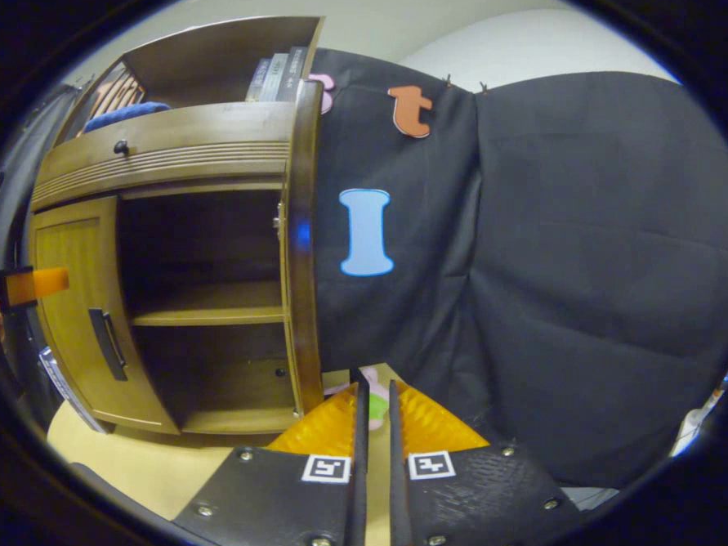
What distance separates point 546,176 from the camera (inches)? 26.2 inches
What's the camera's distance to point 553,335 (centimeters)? 64.0 centimeters
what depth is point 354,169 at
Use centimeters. 78.5 centimeters
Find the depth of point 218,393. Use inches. 19.6 inches
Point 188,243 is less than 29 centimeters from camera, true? no
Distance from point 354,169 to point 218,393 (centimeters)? 82.4 centimeters
